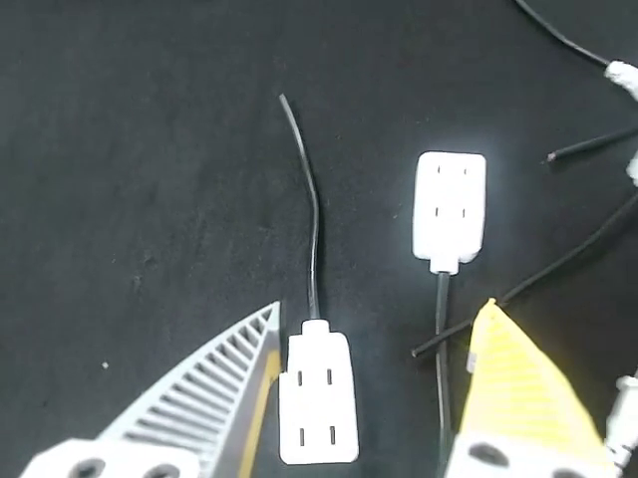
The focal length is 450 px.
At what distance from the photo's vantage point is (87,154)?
9.97 inches

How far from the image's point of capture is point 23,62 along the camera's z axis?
0.285 m

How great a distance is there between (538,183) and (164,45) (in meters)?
0.226

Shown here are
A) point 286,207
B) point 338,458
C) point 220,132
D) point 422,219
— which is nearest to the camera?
point 338,458

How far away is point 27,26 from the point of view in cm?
29.7

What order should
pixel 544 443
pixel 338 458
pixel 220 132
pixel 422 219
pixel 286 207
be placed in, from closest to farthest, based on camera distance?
pixel 544 443
pixel 338 458
pixel 422 219
pixel 286 207
pixel 220 132

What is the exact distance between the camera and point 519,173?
0.224 metres

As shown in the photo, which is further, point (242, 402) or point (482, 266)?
point (482, 266)

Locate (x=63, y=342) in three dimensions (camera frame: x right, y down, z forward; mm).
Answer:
(-116, 51, 216)

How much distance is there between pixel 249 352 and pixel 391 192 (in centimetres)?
14.5

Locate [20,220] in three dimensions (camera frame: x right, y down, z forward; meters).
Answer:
(-0.153, -0.007, 0.243)

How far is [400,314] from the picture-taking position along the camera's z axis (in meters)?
0.205

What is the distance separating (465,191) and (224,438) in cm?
15.8

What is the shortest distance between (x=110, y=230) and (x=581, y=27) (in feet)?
0.916

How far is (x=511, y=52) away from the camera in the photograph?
0.251 meters

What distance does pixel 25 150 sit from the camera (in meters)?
0.259

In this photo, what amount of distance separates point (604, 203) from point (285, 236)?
0.498 ft

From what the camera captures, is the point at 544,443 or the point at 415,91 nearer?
the point at 544,443

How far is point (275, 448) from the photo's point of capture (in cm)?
19.0

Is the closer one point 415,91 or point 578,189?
point 578,189

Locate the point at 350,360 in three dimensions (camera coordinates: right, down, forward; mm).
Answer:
(19, 56, 200)

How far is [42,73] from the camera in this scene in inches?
11.01
